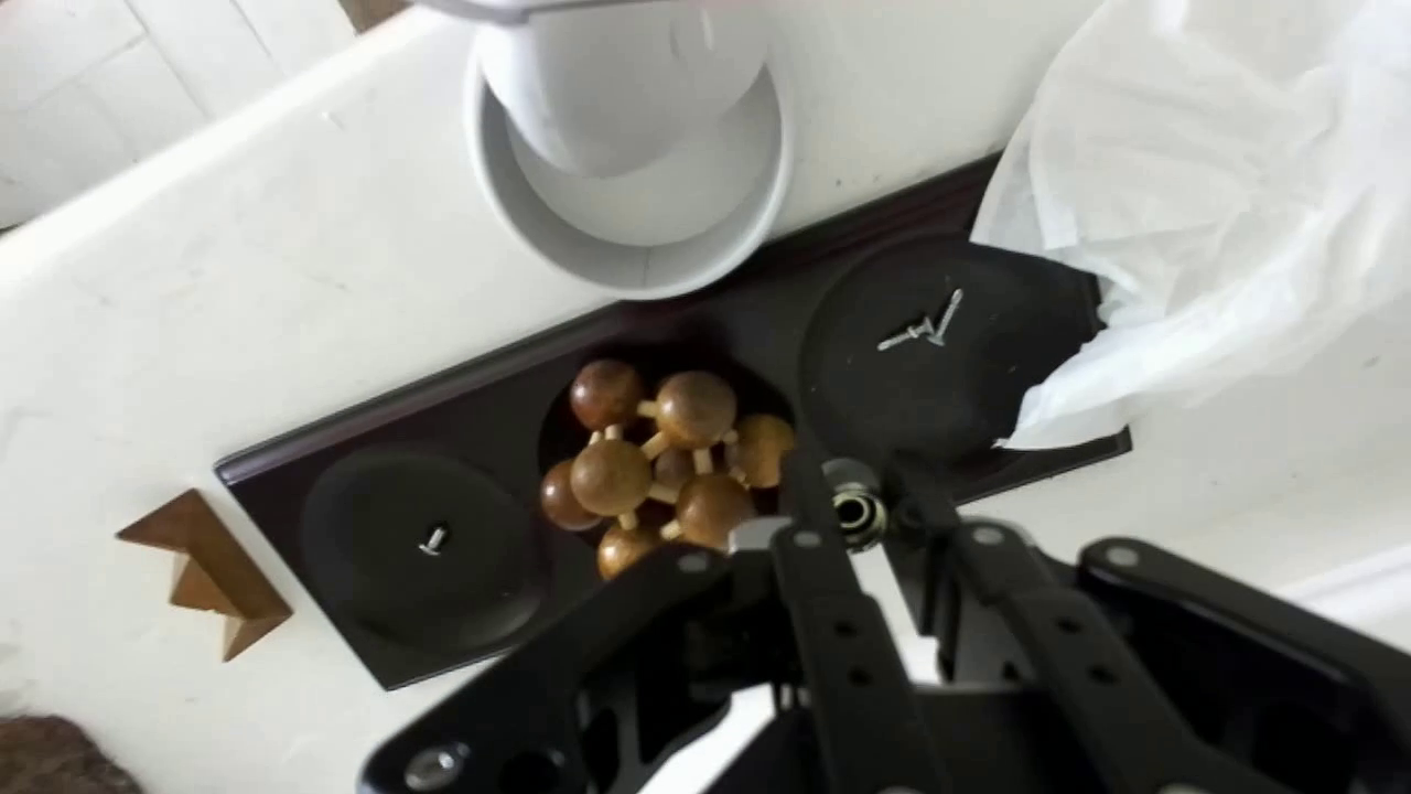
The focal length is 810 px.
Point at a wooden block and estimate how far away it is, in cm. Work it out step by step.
Location: (215, 573)
Edges: (154, 510), (259, 638)
Span in the image = sqrt((259 - 154)**2 + (638 - 510)**2) = 166 px
Actual span ~ 6.1 cm
Depth = focal length * actual span / span in the image = 810 * 6.1 / 166 = 29.8 cm
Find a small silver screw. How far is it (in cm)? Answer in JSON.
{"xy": [434, 539], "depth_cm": 29.5}
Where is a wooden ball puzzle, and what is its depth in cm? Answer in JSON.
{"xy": [611, 478], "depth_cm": 22.9}
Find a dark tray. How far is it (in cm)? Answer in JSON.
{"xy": [397, 436], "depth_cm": 27.5}
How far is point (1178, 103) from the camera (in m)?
0.226
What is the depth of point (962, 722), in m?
0.091
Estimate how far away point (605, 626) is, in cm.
10.5
